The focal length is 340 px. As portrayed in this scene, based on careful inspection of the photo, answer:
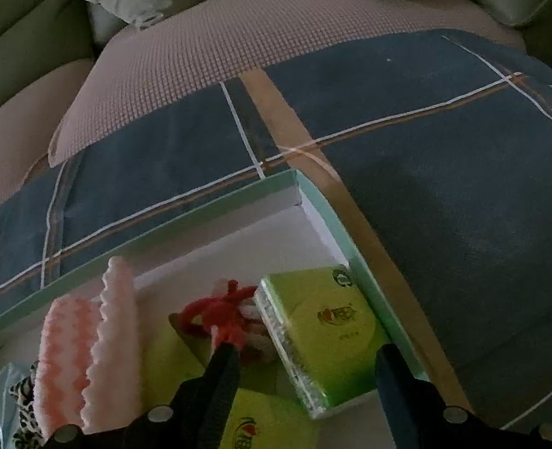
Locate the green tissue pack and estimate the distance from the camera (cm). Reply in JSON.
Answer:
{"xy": [324, 331], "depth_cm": 12.3}

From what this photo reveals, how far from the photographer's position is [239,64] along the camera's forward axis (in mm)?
369

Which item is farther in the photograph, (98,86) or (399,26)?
(98,86)

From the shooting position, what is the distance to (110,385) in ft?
0.407

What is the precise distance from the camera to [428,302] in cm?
15.6

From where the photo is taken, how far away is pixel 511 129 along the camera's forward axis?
203 mm

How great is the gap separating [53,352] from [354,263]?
0.160 m

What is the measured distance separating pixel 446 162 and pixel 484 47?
0.640 feet

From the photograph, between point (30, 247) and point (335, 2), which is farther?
point (335, 2)

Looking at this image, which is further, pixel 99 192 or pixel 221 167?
pixel 99 192

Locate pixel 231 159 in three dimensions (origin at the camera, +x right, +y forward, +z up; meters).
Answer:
(-0.034, 0.252, 0.050)

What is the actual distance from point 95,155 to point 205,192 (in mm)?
168

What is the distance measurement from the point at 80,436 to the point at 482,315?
0.178 metres

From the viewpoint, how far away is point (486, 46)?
270 mm

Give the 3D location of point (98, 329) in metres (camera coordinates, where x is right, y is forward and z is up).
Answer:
(-0.088, 0.140, -0.048)

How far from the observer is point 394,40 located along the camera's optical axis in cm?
31.8

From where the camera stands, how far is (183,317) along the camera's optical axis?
159mm

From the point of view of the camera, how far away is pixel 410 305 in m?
0.157
